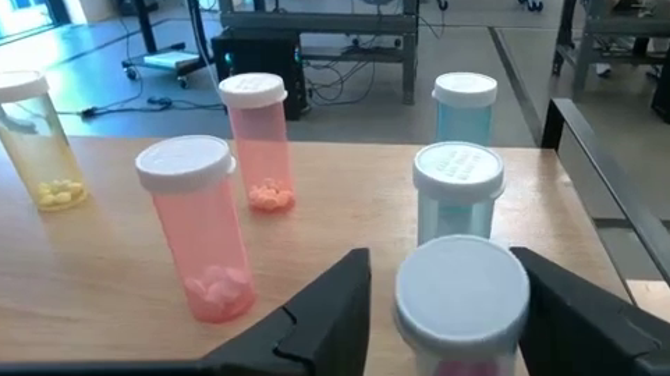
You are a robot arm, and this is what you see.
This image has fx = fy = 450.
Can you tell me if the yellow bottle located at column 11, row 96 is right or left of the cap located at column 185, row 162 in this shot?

Left.

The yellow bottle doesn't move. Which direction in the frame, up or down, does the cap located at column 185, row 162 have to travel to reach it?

Up.

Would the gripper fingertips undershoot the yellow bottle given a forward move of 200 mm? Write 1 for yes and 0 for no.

0

